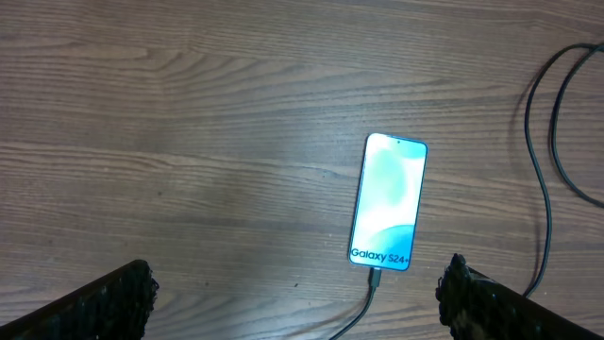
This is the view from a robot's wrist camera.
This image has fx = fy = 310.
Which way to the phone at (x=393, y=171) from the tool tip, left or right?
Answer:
right
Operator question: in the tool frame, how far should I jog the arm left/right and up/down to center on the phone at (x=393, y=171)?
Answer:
10.9 cm to the right / 9.2 cm down
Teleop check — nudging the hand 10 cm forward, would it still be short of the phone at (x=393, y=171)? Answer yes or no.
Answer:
yes
